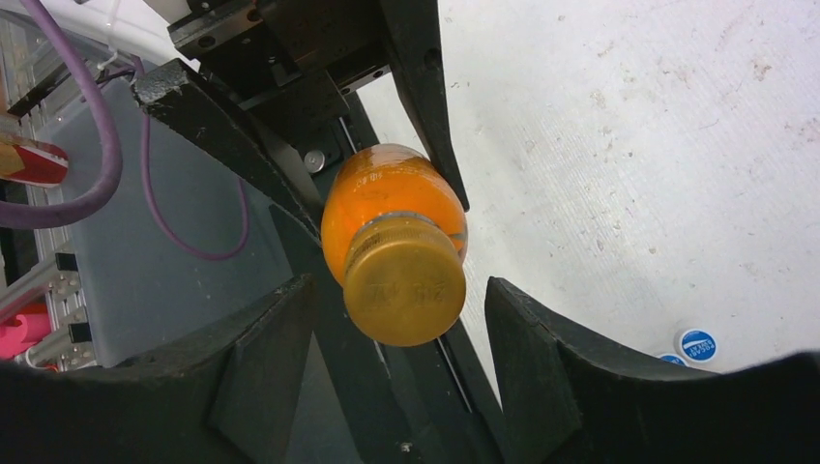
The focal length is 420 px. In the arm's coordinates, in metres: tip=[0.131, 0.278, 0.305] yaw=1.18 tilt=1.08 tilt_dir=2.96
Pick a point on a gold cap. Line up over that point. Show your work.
Gold cap: pixel (405, 282)
Going straight down, the gripper lands at: (398, 282)
Error right in the picture ≈ 0.009 m
Error up in the picture ≈ -0.002 m
Picture right, in the arm's axes = (cos(yaw), sin(yaw)) = (cos(1.18), sin(1.18)) = (0.381, 0.925)
Picture up, in the arm's axes = (-sin(yaw), cos(yaw)) = (-0.925, 0.381)
Move = error right × picture right + error up × picture up = 0.009 × (0.381, 0.925) + (-0.002) × (-0.925, 0.381) = (0.005, 0.008) m
New position = tip + move = (0.131, 0.278) + (0.005, 0.008) = (0.136, 0.286) m
Length of the move = √(0.005² + 0.008²) = 0.009 m
Lined up before moving (within 0.02 m)? 0.009 < 0.02, so yes
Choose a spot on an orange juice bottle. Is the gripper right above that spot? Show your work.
Orange juice bottle: pixel (394, 221)
Going straight down, the gripper lands at: (398, 282)
Error right in the picture ≈ 0.004 m
Error up in the picture ≈ 0.019 m
Picture right, in the arm's axes = (cos(yaw), sin(yaw)) = (cos(1.18), sin(1.18)) = (0.381, 0.925)
Picture up, in the arm's axes = (-sin(yaw), cos(yaw)) = (-0.925, 0.381)
Move = error right × picture right + error up × picture up = 0.004 × (0.381, 0.925) + 0.019 × (-0.925, 0.381) = (-0.016, 0.011) m
New position = tip + move = (0.131, 0.278) + (-0.016, 0.011) = (0.115, 0.289) m
Length of the move = √((-0.016)² + 0.011²) = 0.019 m
Lined up (within 0.02 m)? 0.019 < 0.02, so yes
